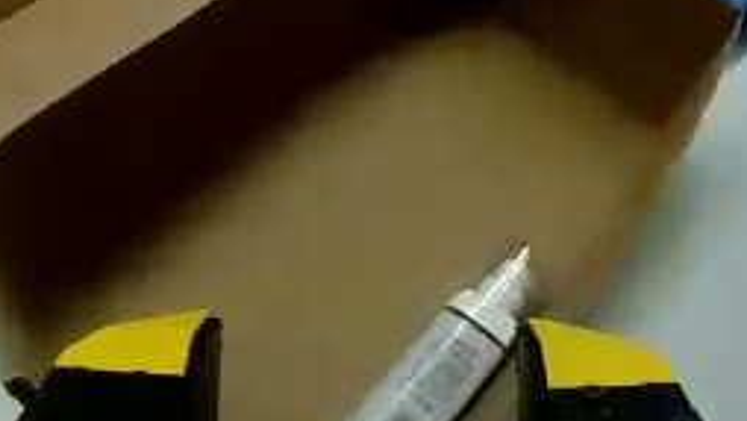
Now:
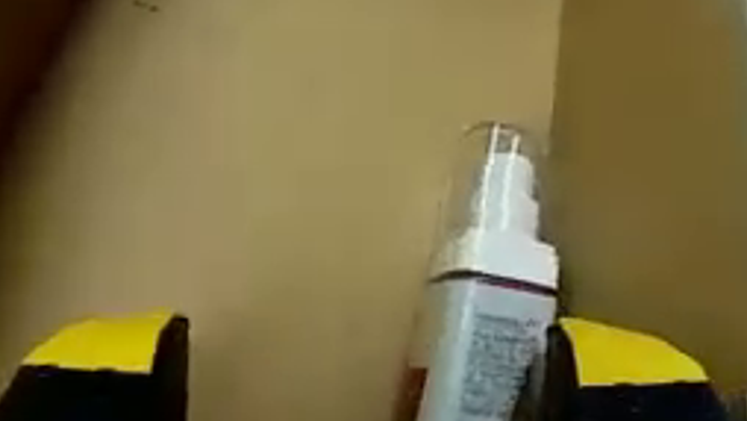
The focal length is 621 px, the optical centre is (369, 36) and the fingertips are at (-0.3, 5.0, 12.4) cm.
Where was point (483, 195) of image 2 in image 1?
[491, 279]
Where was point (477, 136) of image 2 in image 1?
[509, 255]
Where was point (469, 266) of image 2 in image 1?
[462, 309]
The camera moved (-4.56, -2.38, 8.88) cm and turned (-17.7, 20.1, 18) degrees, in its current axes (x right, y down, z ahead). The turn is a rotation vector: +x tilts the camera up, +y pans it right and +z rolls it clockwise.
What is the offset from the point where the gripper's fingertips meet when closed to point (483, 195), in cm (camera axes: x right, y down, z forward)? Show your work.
Same point in image 1: (491, 279)
Lens distortion: too large to triangulate
Depth ≈ 14.5 cm
Right of the camera ≈ 2.8 cm
Down from the camera ≈ 3.8 cm
Offset = (right, down, depth) - fingertips = (2.8, 3.8, 14.5) - (-0.3, 5.0, 12.4) = (3.1, -1.2, 2.1) cm
Is that point where the fingertips would close? no
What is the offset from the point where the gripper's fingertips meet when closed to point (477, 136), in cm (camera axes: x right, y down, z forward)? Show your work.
Same point in image 1: (509, 255)
Lens distortion: too large to triangulate
Depth ≈ 16.4 cm
Right of the camera = (x - centre x) · depth / focal length = (477 - 369) · 16.4 / 621 = 2.9 cm
Down from the camera = (y - centre y) · depth / focal length = (136 - 36) · 16.4 / 621 = 2.6 cm
Offset = (right, down, depth) - fingertips = (2.9, 2.6, 16.4) - (-0.3, 5.0, 12.4) = (3.2, -2.4, 4.0) cm
Is that point where the fingertips would close? no
